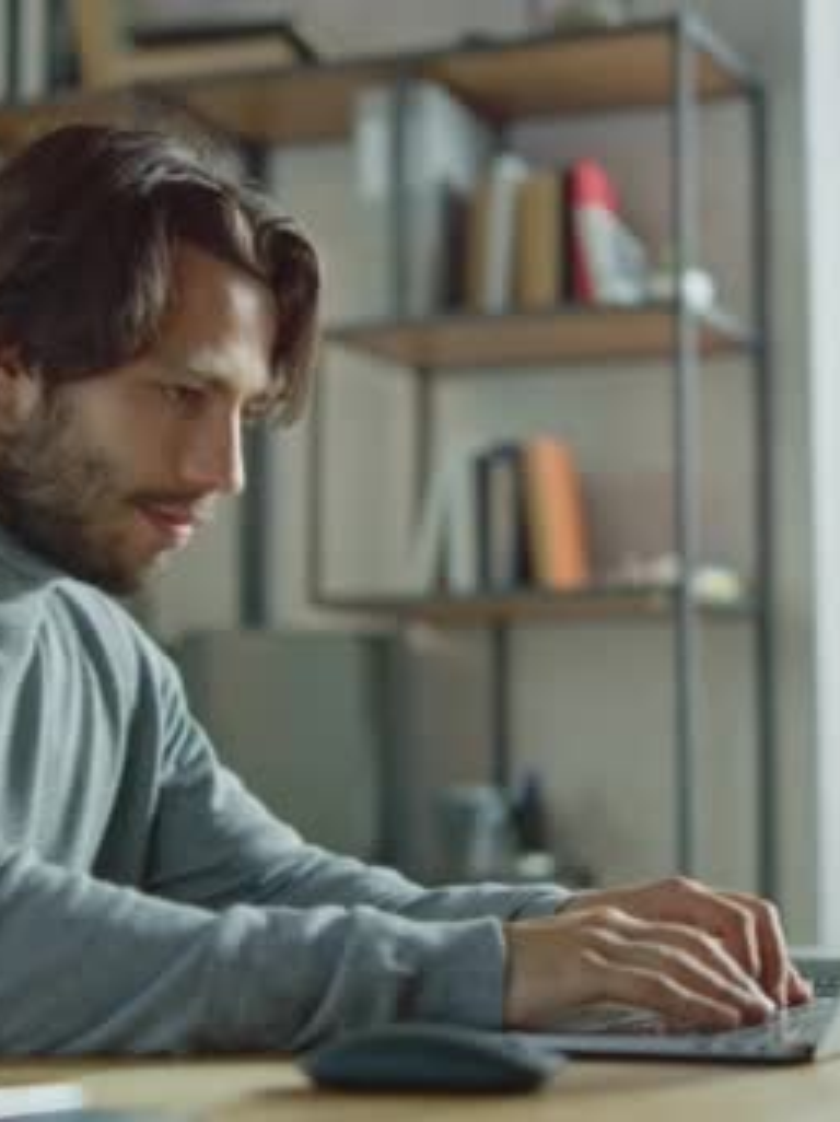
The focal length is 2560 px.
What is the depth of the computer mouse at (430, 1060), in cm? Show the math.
Edge pixels: (303, 1059), (560, 1059)
Physical span ~ 10.5 cm
Span in the image = 560 - 303 = 257 px
Distance from the camera = focal length * physical span / span in the image = 2560 * 10.5 / 257 = 104.6 cm
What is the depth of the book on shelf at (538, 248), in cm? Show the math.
Edge pixels: (539, 166), (538, 311)
Physical span ~ 19.7 cm
Span in the image = sqrt((539 - 538)**2 + (311 - 166)**2) = 145 px
Distance from the camera = focal length * physical span / span in the image = 2560 * 19.7 / 145 = 347.8 cm
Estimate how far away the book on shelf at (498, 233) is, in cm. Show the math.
Edge pixels: (505, 152), (483, 314)
Physical span ~ 22.3 cm
Span in the image = sqrt((505 - 483)**2 + (314 - 152)**2) = 163 px
Distance from the camera = focal length * physical span / span in the image = 2560 * 22.3 / 163 = 350.2 cm
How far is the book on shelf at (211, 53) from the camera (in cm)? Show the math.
Edge pixels: (127, 54), (309, 42)
Physical span ~ 26.4 cm
Span in the image = sqrt((309 - 127)**2 + (54 - 42)**2) = 182 px
Distance from the camera = focal length * physical span / span in the image = 2560 * 26.4 / 182 = 371.3 cm
